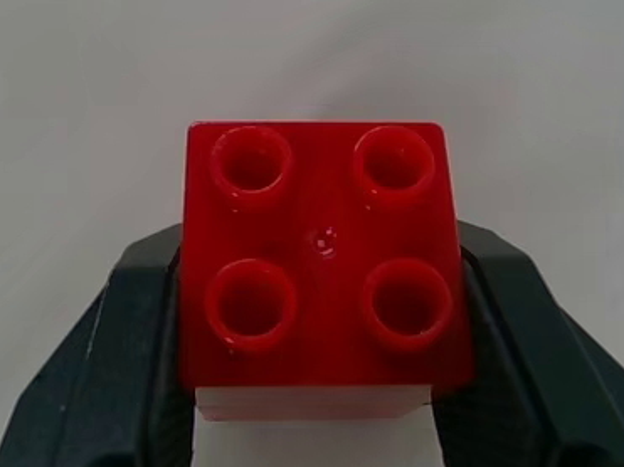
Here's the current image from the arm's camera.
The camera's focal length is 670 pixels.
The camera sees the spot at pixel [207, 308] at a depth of 3 inches.
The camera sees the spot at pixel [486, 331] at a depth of 3 inches.
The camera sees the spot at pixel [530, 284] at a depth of 3 inches.
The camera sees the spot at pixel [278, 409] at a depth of 3 inches.
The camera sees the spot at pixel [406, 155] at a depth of 3 inches.
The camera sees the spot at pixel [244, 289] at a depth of 3 inches.
